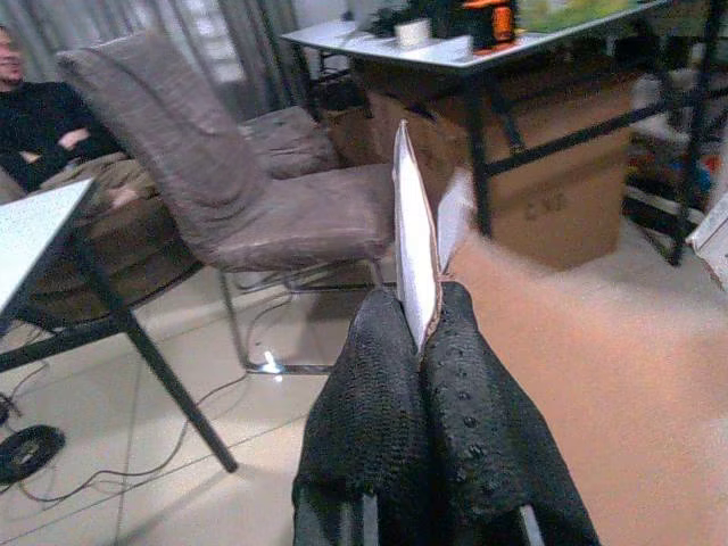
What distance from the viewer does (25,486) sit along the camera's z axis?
45.73 inches

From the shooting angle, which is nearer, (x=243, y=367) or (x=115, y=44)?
(x=115, y=44)

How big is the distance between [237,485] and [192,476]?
12.2 centimetres

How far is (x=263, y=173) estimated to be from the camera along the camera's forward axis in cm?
131.7

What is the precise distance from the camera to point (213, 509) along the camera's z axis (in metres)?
1.00

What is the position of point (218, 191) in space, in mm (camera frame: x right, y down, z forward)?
(-361, -198, 1138)

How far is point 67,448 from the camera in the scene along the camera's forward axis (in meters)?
1.23

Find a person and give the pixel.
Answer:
(46, 114)

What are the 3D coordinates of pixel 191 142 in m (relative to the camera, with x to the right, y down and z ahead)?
(-0.419, -0.311, 1.110)

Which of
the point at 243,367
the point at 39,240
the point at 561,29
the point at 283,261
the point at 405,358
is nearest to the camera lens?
the point at 405,358

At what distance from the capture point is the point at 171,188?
1004mm

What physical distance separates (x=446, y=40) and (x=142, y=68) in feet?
2.27

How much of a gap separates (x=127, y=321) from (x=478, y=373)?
0.87m

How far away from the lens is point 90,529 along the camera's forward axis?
1.02 metres

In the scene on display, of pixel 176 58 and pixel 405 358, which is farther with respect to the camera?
pixel 176 58

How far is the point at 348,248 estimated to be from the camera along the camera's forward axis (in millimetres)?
979

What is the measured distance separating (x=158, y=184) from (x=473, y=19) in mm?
713

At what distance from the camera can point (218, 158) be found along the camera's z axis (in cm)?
117.5
